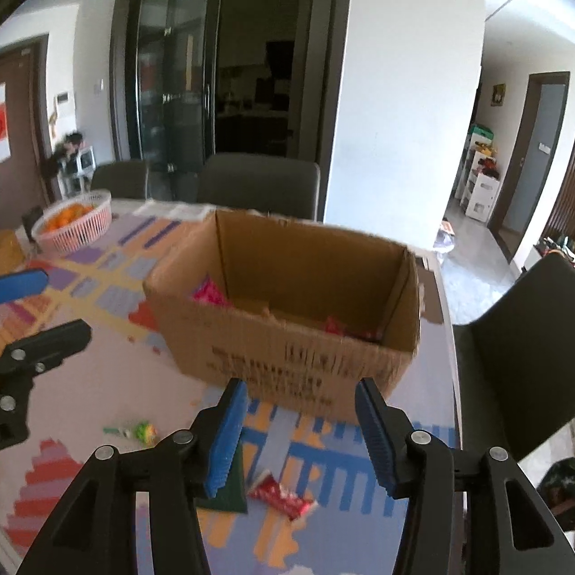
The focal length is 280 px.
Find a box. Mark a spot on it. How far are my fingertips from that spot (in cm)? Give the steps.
Where the fingertips would meet: pixel (303, 386), depth ≈ 12.9 cm
Box: pixel (288, 274), depth ≈ 34.6 cm
Ahead = object depth − fingertip depth = 34.6 − 12.9 = 21.7 cm
Right of the fingertips ≈ -1.7 cm
Down from the fingertips ≈ -8.0 cm
Straight-line distance = √(ahead² + right² + down²) = √(21.7² + (-1.7)² + (-8.0)²) = 23.2 cm
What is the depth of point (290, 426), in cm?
28.5
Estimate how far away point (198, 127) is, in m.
1.339
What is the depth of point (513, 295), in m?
0.564
